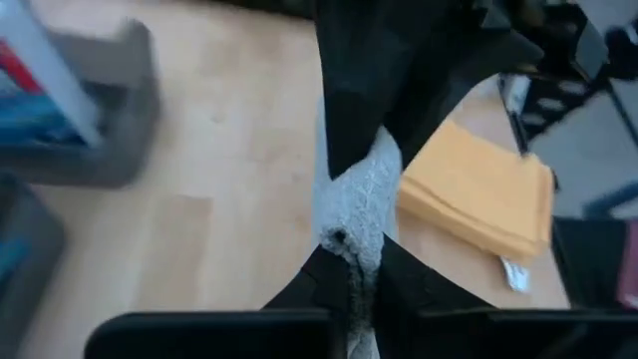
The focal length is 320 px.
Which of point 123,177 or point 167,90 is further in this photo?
point 167,90

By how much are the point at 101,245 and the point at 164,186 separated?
0.232ft

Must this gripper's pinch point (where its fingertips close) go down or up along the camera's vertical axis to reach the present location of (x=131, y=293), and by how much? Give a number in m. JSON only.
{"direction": "down", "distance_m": 0.070}

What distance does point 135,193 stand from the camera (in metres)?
0.29

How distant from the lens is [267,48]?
1.357 ft

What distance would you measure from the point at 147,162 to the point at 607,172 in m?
2.09

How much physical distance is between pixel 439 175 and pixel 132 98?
29.3cm

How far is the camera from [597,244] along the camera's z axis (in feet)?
2.18

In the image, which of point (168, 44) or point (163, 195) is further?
point (168, 44)

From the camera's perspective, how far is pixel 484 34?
0.11 meters

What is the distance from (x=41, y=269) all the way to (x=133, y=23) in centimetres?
21.7

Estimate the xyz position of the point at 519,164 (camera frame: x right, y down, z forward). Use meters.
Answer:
(0.225, -0.021, 0.363)

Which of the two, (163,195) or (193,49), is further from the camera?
(193,49)

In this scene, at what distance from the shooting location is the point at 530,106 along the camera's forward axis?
0.59 m

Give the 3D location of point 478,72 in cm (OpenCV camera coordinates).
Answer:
(5.4, -3.8, 11.1)

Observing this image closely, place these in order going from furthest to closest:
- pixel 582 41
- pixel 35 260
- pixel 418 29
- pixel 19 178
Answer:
pixel 19 178
pixel 35 260
pixel 582 41
pixel 418 29

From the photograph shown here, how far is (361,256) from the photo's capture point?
83 millimetres

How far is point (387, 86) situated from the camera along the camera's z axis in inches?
3.93

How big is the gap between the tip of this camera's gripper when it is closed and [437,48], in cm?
7.1

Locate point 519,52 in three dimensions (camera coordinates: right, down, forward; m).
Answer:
(0.068, -0.045, 0.110)

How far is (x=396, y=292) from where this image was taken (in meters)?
0.07

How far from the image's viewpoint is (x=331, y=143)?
104 mm

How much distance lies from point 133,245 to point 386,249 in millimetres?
261

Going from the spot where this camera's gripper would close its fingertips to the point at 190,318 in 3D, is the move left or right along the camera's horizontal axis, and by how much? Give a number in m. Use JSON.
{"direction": "left", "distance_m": 0.025}

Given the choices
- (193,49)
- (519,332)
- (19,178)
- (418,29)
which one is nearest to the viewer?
(519,332)

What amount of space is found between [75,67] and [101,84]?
25mm

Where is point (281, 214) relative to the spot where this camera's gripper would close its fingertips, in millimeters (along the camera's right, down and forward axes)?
(-49, 12, 204)
